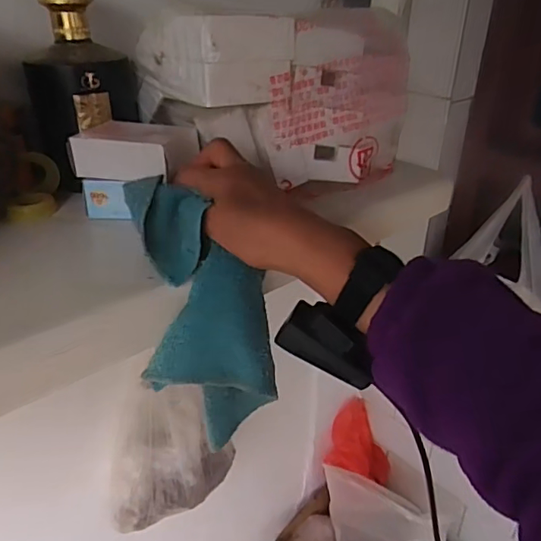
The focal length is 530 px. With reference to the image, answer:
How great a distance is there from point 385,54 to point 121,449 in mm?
615

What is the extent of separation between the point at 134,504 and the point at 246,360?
50.4 cm

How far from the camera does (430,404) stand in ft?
1.019

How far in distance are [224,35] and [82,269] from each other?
23.9cm

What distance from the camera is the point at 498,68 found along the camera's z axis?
88.8 cm

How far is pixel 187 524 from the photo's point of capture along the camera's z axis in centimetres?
114.5

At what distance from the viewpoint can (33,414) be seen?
100.1cm

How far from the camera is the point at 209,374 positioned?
0.376 meters

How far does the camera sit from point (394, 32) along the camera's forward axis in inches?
22.61

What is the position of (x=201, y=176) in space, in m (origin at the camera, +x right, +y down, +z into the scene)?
(-0.053, -0.072, 0.404)

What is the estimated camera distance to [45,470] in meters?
1.017

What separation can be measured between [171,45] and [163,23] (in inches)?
0.89

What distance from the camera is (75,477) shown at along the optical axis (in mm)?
1037

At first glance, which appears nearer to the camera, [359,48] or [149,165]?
[149,165]

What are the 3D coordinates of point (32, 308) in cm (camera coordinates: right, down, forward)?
(-20.3, 3.2, 45.4)

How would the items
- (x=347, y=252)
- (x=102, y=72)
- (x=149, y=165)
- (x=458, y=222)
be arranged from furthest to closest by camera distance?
(x=458, y=222)
(x=102, y=72)
(x=149, y=165)
(x=347, y=252)

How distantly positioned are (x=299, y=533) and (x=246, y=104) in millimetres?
1059

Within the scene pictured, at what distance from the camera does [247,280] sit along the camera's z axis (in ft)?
1.268

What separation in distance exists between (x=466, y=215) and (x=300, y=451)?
0.646 meters

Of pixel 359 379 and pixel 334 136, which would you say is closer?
pixel 359 379

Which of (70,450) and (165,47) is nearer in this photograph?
(165,47)

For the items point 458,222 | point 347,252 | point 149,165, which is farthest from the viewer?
point 458,222

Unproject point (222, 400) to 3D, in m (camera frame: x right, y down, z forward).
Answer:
(-0.037, 0.100, 0.409)
